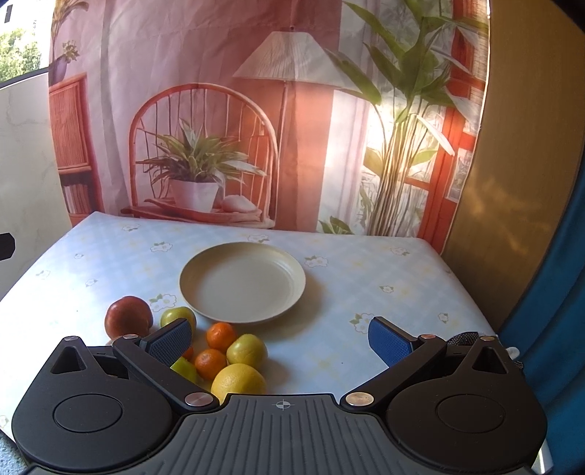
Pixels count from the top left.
measured distance the surface at (299, 126) to the bench near (366, 263): 13.4 inches
estimated depth of the bench near (366, 263): 20.4 inches
distance camera to the surface at (312, 287): 17.6 inches
distance the surface at (425, 375) to the surface at (312, 287): 14.9 inches
the surface at (358, 105) range from camera: 21.3 inches
which nearer the surface at (312, 69) vs the surface at (299, 126): the surface at (312, 69)
excess range of the surface at (378, 61) relative to the surface at (425, 375): 15.9 inches
the surface at (330, 217) z distance from camera: 28.1 inches
